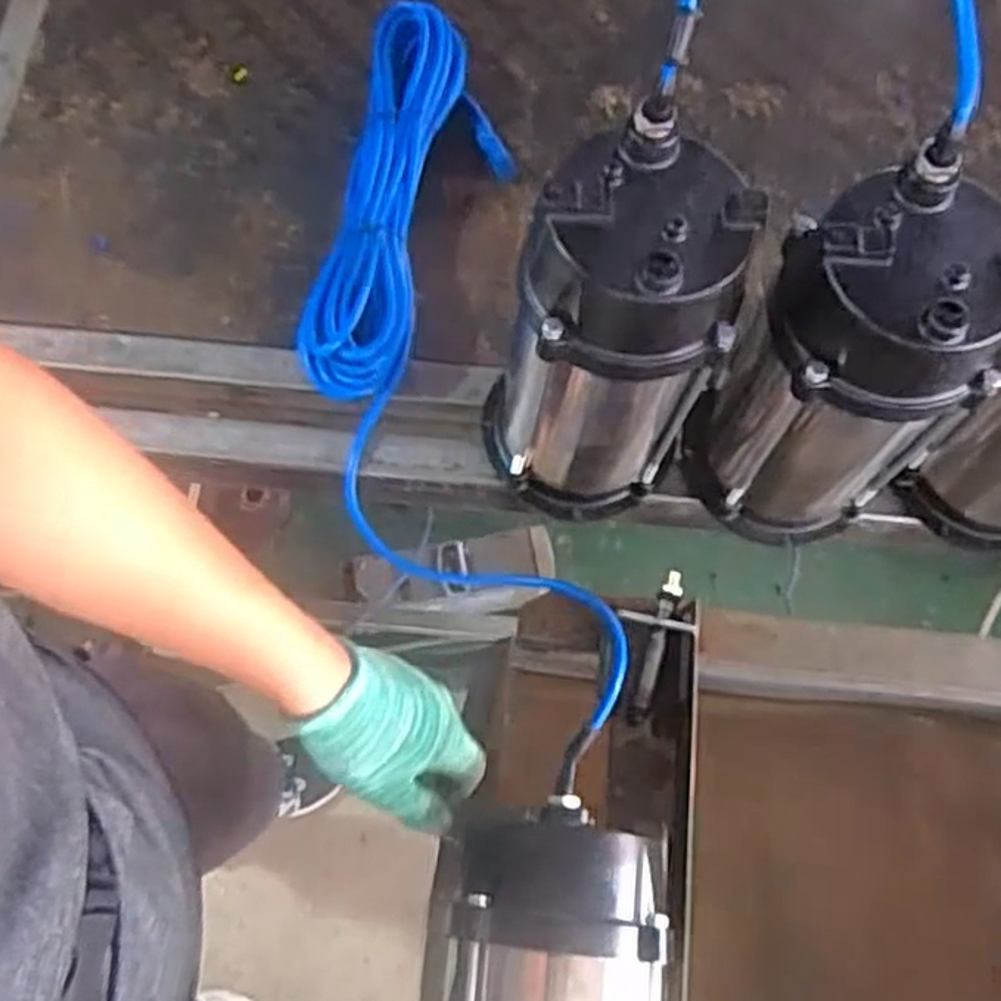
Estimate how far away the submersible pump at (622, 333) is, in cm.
59.1
